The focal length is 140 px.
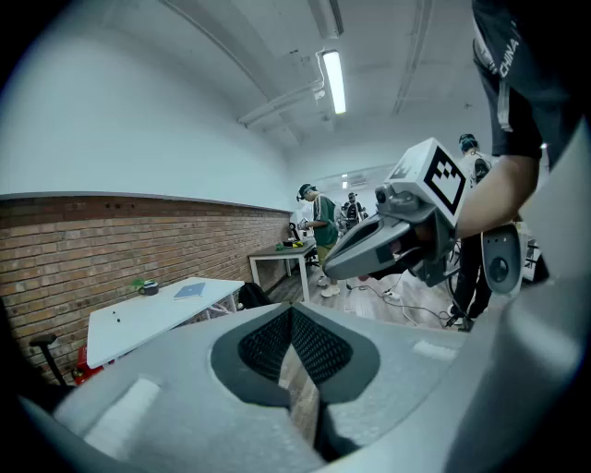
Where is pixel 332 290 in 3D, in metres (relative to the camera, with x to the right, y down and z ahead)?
(0.592, 0.830, 1.888)

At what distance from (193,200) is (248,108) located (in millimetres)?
1747

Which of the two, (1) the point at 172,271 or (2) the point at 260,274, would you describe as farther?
(2) the point at 260,274

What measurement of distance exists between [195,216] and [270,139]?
2.46 m

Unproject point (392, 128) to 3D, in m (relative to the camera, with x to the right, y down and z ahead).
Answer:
(2.349, -2.431, 2.369)

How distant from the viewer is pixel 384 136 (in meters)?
2.48

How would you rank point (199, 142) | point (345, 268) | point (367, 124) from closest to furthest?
point (345, 268) < point (199, 142) < point (367, 124)

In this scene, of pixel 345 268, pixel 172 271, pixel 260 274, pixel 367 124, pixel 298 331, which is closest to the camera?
pixel 298 331

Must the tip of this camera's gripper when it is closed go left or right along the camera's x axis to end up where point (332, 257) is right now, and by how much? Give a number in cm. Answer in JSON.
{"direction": "right", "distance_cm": 4.1}

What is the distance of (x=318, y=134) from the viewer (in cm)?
305.2

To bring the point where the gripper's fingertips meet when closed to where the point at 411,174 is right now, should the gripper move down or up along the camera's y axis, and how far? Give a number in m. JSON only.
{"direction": "up", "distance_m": 0.116}

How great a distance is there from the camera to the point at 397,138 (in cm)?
237.9

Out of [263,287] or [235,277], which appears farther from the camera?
[263,287]

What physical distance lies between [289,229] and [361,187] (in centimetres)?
226.2

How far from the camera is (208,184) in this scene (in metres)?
1.26

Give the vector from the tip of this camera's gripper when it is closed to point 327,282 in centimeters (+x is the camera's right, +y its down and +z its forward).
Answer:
(59.1, 77.6, 213.6)

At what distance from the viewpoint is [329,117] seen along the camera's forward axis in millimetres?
2082

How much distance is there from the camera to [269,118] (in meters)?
2.17

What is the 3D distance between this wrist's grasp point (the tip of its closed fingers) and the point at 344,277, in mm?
67

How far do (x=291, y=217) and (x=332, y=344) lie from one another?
11.471 ft

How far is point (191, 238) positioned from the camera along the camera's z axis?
115.4 cm

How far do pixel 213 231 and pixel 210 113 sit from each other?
1.47 m

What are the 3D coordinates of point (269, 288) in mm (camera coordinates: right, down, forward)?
(-377, 925, 2214)

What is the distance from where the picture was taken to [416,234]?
0.405ft

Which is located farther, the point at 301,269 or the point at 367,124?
the point at 367,124

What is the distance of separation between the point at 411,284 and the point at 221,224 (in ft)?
8.96

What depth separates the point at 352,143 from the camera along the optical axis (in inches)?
110.33
